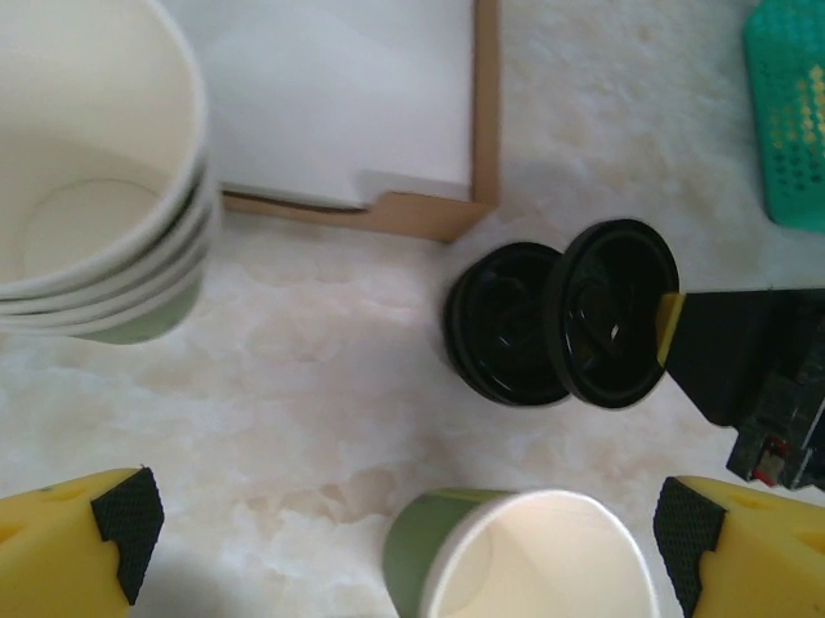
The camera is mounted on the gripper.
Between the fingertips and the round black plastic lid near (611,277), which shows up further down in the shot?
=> The fingertips are further down in the shot.
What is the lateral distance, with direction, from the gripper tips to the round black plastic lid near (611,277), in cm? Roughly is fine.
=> I'd say 10 cm right.
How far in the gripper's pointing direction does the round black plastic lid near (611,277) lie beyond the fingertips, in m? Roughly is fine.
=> Around 0.17 m to go.
